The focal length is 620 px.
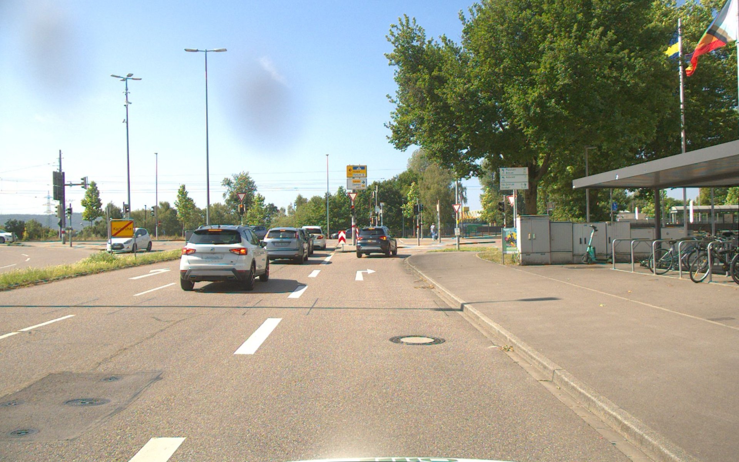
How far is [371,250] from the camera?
1226 inches

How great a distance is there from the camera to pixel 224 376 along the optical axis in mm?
6474

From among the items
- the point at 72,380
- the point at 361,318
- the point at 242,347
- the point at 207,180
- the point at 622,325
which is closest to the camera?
the point at 72,380

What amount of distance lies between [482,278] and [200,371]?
440 inches

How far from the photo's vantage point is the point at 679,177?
16.5 meters

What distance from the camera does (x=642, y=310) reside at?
9925 millimetres

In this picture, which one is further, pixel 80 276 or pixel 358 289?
pixel 80 276

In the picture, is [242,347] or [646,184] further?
[646,184]

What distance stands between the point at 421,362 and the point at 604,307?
4796 millimetres

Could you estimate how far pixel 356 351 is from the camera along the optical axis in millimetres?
7689

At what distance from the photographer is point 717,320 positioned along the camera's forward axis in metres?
8.71

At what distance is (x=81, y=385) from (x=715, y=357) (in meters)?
6.47

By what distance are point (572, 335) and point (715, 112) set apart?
47.3m

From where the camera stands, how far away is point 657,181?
57.4ft

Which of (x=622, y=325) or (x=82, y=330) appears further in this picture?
(x=82, y=330)

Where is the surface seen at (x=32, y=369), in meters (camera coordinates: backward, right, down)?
(-6.82, -3.76, 1.49)

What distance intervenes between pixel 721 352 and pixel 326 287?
10643mm

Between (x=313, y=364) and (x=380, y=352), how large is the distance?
1059 millimetres

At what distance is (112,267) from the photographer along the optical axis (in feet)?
72.1

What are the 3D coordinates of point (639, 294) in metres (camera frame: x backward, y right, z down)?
(-11.98, 5.08, 1.24)

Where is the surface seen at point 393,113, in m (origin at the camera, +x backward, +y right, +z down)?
(-26.91, 0.80, -4.69)

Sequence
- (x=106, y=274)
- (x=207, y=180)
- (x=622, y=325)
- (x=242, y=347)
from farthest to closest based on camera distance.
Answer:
(x=207, y=180)
(x=106, y=274)
(x=622, y=325)
(x=242, y=347)

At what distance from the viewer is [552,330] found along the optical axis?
8.61 meters
